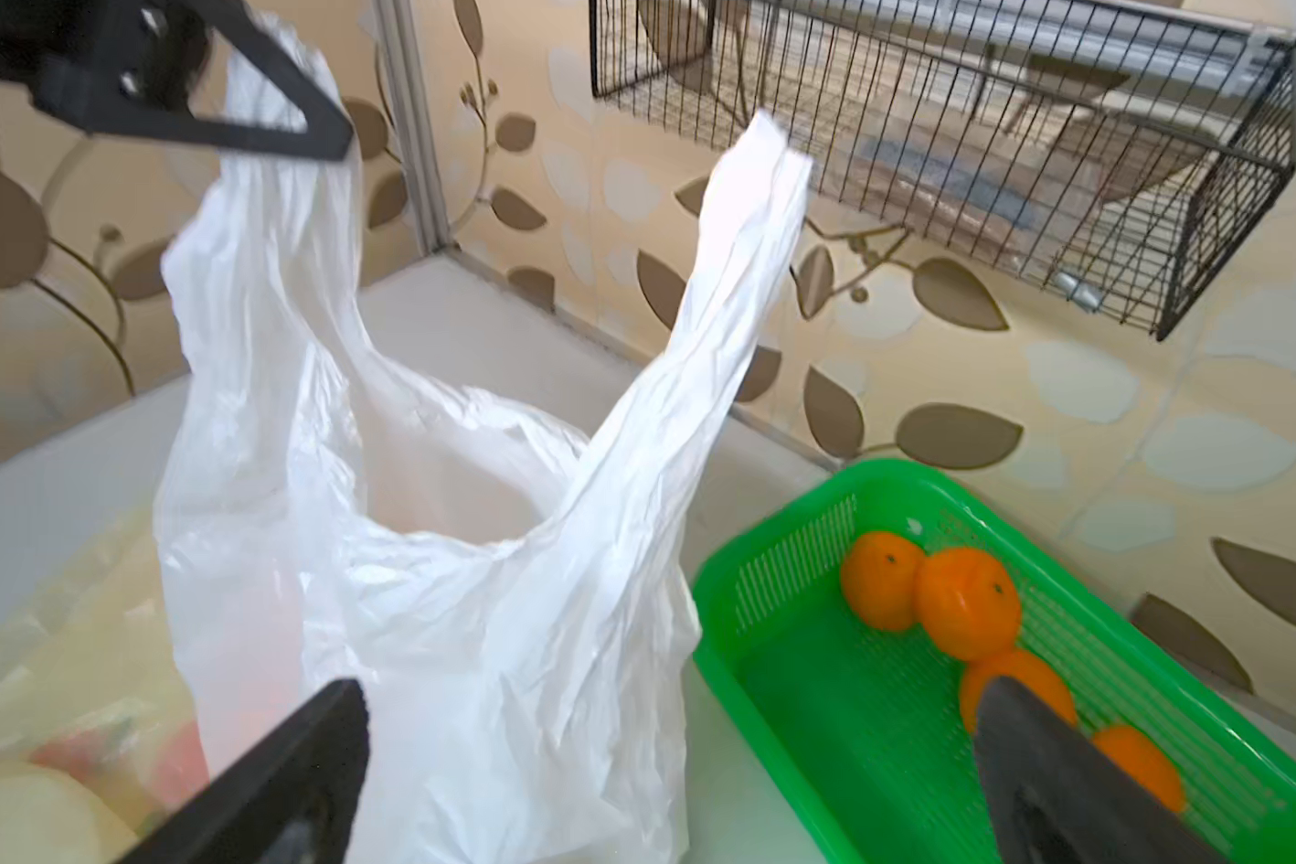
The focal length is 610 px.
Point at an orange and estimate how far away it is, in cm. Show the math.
Location: (969, 600)
Edges: (916, 604), (1020, 604)
Span in pixels = 1020 - 916 = 104 px
Physical span ≈ 7.3 cm
Depth = focal length × physical span / span in pixels = 610 × 7.3 / 104 = 42.8 cm
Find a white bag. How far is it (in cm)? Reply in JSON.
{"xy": [371, 463], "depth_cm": 30.2}
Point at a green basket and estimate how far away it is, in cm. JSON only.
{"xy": [841, 698], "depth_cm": 47.2}
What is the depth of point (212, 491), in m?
0.30
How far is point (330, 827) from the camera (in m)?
0.09
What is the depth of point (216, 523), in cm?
30.3
